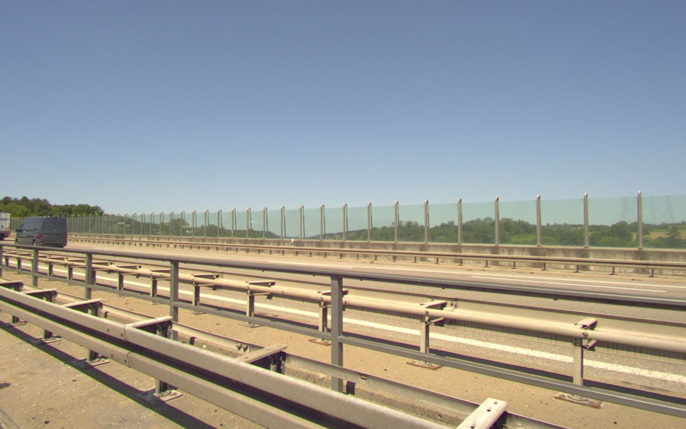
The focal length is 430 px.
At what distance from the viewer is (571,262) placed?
1984cm

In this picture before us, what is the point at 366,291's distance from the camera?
37.3 ft

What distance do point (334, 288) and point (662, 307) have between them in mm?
7489

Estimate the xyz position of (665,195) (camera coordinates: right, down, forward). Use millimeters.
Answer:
(13473, -757, 19018)

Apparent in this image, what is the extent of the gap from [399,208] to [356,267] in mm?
6364

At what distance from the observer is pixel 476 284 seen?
46.6ft

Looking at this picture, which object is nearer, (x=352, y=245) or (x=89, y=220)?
(x=352, y=245)

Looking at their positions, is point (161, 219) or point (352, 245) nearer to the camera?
point (352, 245)

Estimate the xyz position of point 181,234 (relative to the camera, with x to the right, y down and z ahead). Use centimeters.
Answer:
(-1584, 190, 4066)

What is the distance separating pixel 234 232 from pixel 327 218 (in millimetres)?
10152

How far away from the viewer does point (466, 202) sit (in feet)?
80.3

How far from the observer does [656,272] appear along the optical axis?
19006 mm

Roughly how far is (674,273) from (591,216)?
3.68m

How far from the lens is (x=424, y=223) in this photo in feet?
83.7

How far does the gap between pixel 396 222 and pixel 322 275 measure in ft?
37.3

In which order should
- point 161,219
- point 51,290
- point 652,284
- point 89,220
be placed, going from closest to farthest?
point 51,290 → point 652,284 → point 161,219 → point 89,220

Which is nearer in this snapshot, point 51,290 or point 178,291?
point 51,290

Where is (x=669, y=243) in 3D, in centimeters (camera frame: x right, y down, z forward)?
(1361, 118, 1895)

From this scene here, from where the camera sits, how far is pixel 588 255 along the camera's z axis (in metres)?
20.5

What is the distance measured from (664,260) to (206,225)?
106ft

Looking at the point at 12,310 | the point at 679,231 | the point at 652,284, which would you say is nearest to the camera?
the point at 12,310

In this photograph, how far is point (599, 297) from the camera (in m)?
11.6

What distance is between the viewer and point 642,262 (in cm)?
1834
